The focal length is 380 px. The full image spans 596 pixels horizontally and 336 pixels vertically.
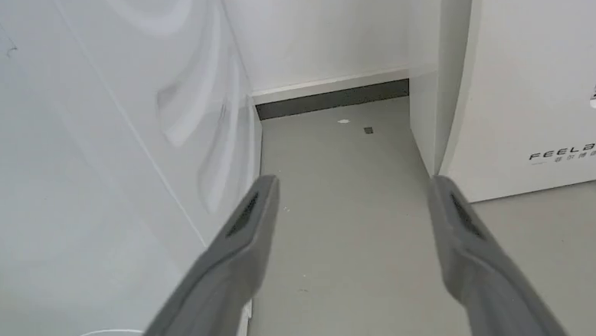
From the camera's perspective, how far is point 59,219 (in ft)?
0.92

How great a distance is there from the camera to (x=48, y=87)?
8.49 inches

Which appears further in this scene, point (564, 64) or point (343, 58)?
point (343, 58)

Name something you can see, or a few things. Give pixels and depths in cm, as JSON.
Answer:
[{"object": "white appliance", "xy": [546, 46], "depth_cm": 36.2}]

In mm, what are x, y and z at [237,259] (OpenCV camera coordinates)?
(-13, 20, 84)

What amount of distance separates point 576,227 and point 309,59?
56.2 centimetres

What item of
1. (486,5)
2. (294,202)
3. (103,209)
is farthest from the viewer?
(294,202)

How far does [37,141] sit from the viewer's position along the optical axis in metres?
0.23

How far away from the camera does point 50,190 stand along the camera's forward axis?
26.1 centimetres

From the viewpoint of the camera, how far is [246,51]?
30.07 inches

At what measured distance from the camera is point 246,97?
756 millimetres

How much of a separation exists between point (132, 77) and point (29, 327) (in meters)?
0.26

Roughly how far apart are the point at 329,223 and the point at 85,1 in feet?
1.46

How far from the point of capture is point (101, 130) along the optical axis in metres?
0.26

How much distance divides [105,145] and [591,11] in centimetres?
44.4

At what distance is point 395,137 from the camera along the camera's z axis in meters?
0.73

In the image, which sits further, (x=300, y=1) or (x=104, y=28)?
(x=300, y=1)

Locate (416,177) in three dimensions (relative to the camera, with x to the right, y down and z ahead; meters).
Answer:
(0.208, 0.016, 0.640)
